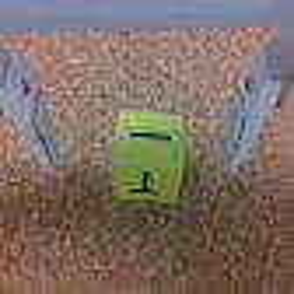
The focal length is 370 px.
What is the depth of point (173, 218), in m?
0.194
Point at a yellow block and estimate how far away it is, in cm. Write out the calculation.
Location: (148, 155)
Edge pixels: (148, 113), (148, 197)
Apparent size = 197 - 113 = 84 px
True size ≈ 4.3 cm
Depth = focal length × true size / apparent size = 370 × 4.3 / 84 = 18.9 cm
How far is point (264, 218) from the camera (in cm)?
19.7
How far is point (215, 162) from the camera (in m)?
0.218
